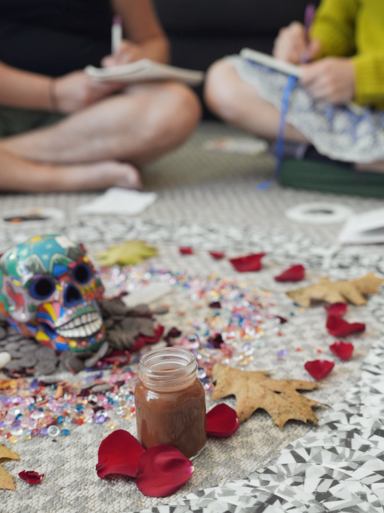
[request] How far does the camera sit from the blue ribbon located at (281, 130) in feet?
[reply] Approximately 4 ft.
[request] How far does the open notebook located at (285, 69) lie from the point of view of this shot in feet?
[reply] Roughly 4 ft.
